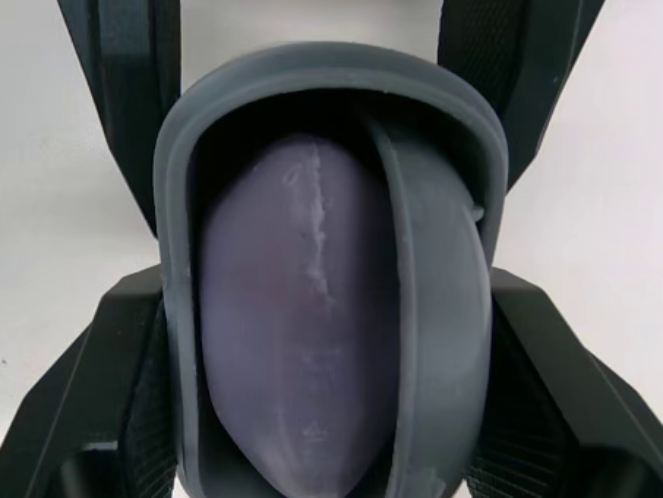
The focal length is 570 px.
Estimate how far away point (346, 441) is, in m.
0.06
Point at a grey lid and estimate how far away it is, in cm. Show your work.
Pixel: (447, 198)
Endpoints: (164, 283), (490, 303)
Span in the image = √((490 − 164)² + (303 − 283)²) = 327 px
Physical span ≈ 3.6 cm
Depth = focal length × physical span ÷ span in the image = 570 × 3.6 ÷ 327 = 6.3 cm
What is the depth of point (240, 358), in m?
0.06
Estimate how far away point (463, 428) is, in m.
0.06
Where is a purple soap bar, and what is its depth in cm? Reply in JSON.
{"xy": [300, 289], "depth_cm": 5.7}
